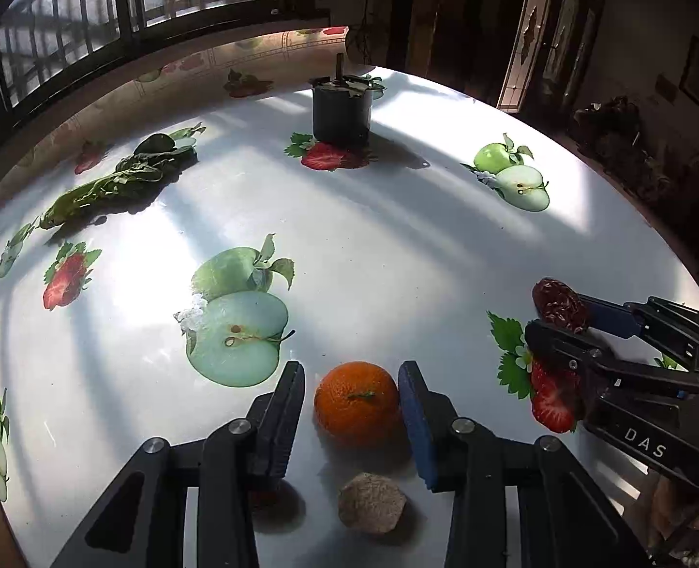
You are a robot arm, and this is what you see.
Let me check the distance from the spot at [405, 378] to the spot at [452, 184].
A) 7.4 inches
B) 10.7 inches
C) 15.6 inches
A
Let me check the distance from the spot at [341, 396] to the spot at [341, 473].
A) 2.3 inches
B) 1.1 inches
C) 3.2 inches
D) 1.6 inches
D
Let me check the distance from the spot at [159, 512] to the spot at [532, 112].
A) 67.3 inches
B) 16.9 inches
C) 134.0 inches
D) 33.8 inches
C
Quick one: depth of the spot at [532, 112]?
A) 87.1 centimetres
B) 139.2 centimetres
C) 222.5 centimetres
C
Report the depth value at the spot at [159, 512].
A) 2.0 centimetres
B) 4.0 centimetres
B
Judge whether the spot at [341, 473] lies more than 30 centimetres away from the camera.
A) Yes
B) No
B
